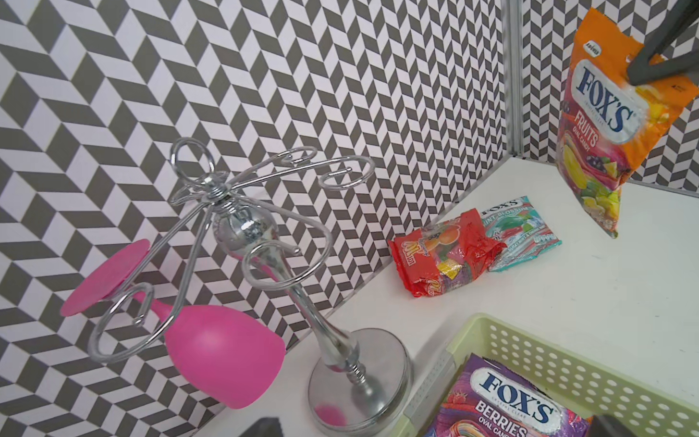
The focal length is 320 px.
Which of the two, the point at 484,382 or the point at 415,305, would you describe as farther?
the point at 415,305

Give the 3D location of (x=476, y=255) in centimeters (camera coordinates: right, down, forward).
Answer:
(20.6, 5.7, 48.3)

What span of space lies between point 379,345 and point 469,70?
526 mm

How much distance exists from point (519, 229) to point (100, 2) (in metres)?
0.558

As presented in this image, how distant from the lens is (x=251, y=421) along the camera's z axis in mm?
478

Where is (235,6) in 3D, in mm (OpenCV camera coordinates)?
(-116, -215, 404)

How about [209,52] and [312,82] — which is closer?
[209,52]

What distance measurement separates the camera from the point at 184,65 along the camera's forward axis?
0.395 m

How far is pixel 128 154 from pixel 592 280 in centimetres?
60.5

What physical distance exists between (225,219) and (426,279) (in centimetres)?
30.7

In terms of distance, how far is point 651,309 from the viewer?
357 mm

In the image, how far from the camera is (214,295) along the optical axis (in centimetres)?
47.4

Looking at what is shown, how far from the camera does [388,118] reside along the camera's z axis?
556 mm

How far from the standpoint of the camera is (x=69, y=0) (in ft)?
1.128

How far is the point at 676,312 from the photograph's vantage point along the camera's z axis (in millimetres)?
342

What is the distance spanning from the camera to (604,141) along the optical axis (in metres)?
0.267

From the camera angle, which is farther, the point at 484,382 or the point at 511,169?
the point at 511,169

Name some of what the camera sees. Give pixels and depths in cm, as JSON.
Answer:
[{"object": "basket", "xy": [484, 330], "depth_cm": 36.8}]
